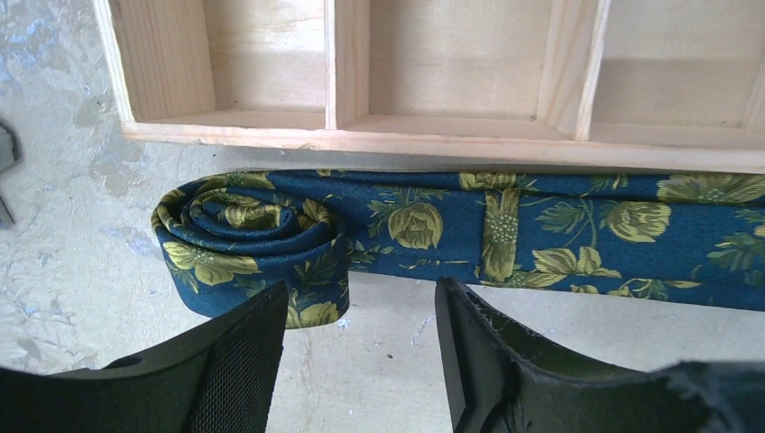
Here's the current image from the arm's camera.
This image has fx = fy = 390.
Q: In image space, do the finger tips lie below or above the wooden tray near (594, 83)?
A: Below
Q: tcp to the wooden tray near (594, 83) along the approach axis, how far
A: 0.019 meters
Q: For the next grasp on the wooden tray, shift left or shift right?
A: Right
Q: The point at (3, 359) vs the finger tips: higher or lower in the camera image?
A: Lower
